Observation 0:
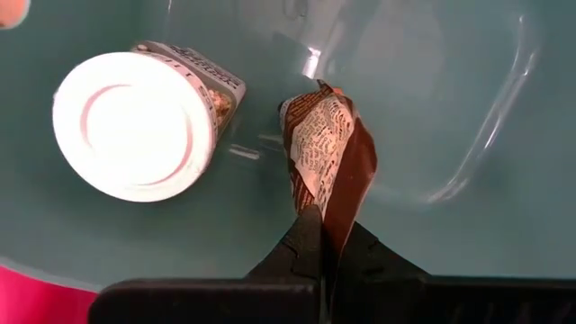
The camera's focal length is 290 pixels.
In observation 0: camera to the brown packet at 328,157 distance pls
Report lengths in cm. Judging by eye, the brown packet at 328,157 is 10.4 centimeters from the camera.
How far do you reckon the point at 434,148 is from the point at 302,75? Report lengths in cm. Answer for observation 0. The direct distance between the point at 434,148 and the point at 302,75 works out to 10.8 centimeters.
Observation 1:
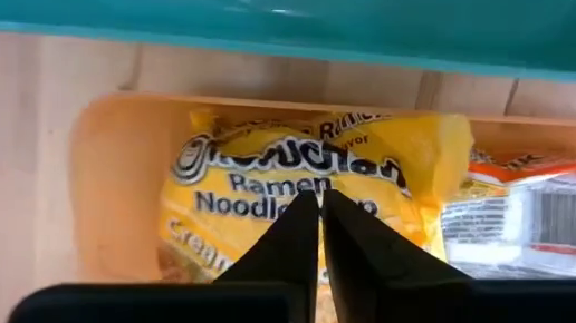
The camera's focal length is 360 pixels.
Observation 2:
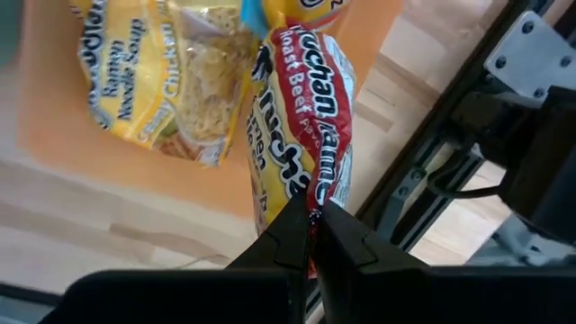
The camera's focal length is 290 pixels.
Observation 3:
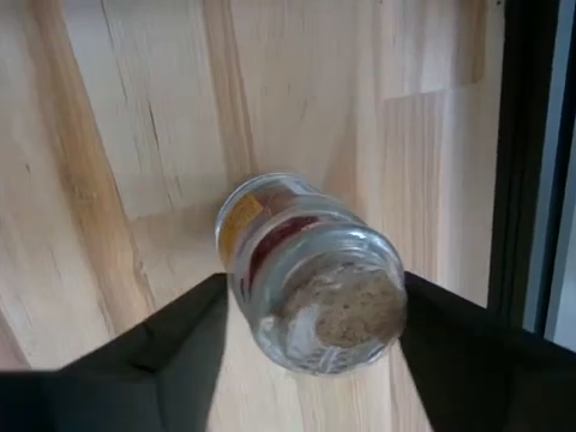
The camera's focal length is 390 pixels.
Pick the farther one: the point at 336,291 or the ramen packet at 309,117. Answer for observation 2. Of the two, the point at 336,291 and the ramen packet at 309,117, the farther is the ramen packet at 309,117.
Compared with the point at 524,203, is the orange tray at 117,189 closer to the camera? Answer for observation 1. Nope
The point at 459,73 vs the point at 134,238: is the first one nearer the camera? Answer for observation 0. Nope
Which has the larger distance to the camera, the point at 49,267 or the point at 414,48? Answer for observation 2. For the point at 49,267 versus the point at 414,48, the deeper object is the point at 49,267.
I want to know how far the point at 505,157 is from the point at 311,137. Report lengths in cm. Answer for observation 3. The vector from the point at 505,157 to the point at 311,137 has a length of 7.9 centimeters.
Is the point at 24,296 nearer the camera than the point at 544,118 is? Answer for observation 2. Nope
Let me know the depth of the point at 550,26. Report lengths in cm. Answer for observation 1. The point at 550,26 lies at roughly 15.6 centimeters from the camera.
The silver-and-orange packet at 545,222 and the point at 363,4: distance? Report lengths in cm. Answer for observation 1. The distance of the silver-and-orange packet at 545,222 from the point at 363,4 is about 11.6 centimeters.
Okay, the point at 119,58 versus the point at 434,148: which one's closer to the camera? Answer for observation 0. The point at 119,58 and the point at 434,148 differ in depth, and the closer of them is the point at 119,58.
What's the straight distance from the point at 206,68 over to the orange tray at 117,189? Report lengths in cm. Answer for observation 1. The distance from the point at 206,68 to the orange tray at 117,189 is 7.6 centimeters.
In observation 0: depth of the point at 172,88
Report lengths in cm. The point at 172,88 appears at a camera distance of 8.0 centimeters.
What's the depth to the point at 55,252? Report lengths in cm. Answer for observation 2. The picture puts the point at 55,252 at a depth of 28.3 centimeters.
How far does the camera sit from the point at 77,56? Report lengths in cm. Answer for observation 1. The point at 77,56 lies at roughly 16.6 centimeters from the camera.
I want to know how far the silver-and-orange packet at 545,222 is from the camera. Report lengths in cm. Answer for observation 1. From the lens, the silver-and-orange packet at 545,222 is about 14.0 centimeters away.
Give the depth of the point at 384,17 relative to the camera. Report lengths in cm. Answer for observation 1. Looking through the camera, the point at 384,17 is about 15.7 centimeters away.
